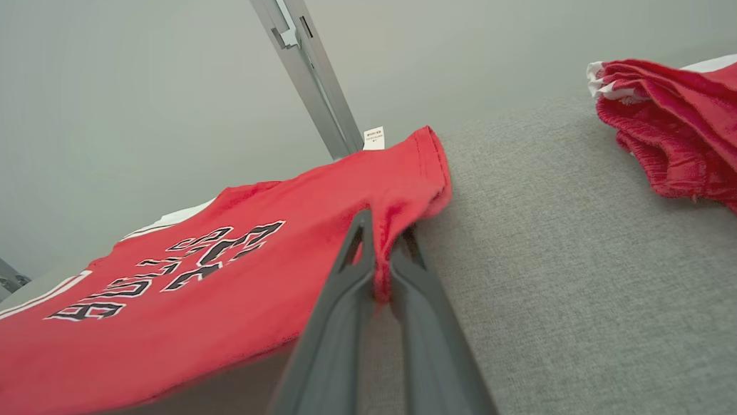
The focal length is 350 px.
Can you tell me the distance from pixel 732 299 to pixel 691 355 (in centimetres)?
3.4

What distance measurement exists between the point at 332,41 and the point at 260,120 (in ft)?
0.684

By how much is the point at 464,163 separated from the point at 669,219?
0.482 ft

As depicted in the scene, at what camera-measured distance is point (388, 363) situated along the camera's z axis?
0.181 metres

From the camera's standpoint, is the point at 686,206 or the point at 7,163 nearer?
the point at 686,206

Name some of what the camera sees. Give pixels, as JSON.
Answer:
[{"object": "garment", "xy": [199, 272]}]

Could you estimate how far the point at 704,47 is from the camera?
0.332 m

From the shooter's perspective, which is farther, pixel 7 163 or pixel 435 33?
pixel 7 163

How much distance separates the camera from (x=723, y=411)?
0.123 m

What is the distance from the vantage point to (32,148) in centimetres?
72.1

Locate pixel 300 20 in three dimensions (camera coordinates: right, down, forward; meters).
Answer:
(-0.114, -0.314, 0.572)

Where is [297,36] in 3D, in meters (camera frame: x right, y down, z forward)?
(-0.121, -0.293, 0.587)

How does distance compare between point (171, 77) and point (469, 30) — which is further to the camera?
point (171, 77)

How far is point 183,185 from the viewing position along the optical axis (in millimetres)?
768

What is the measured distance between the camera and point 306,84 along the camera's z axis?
0.636 m

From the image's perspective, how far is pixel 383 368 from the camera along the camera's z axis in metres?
0.181

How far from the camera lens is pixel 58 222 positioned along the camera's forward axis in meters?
0.845

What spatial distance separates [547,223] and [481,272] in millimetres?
53
